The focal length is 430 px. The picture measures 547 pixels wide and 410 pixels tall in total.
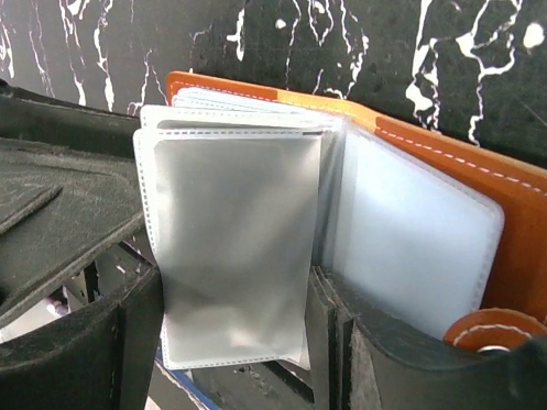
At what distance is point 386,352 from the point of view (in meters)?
0.072

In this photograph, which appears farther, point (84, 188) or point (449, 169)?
point (84, 188)

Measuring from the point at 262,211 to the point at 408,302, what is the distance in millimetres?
49

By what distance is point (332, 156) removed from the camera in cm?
13.0

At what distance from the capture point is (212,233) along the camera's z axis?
0.436 ft

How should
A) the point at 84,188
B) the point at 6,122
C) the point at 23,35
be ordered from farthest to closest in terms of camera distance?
the point at 23,35 → the point at 6,122 → the point at 84,188

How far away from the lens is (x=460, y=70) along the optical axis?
0.355ft

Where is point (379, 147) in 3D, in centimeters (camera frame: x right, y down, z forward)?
(2.8, -1.5, 11.6)

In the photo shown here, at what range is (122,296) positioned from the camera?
0.107m

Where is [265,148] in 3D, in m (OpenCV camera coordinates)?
(-0.002, -0.016, 0.128)

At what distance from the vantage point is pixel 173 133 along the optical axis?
0.123 meters

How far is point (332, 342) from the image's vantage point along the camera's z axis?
0.335 ft

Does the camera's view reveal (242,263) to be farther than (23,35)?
No

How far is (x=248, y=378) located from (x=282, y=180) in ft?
0.434

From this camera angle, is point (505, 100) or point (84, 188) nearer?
point (505, 100)

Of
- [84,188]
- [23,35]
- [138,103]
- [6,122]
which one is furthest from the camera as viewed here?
[23,35]

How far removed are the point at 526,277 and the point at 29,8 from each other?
291mm

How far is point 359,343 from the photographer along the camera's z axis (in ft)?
0.265

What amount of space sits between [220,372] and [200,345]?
0.100 m

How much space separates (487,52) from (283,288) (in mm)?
89

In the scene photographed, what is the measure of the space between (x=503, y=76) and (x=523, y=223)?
0.034 m

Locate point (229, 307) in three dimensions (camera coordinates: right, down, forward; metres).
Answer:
(-0.015, 0.034, 0.143)

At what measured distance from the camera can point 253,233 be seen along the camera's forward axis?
135mm
